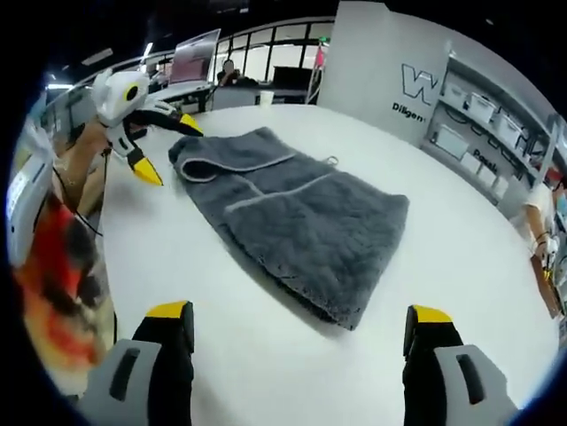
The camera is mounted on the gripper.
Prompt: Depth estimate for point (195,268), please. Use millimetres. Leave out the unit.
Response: 170

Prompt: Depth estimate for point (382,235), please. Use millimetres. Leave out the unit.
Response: 202

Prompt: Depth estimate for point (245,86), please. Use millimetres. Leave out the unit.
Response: 2056

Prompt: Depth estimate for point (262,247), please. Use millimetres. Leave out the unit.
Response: 166

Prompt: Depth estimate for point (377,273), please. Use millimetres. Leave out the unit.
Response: 153

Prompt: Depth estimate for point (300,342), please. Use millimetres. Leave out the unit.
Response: 136

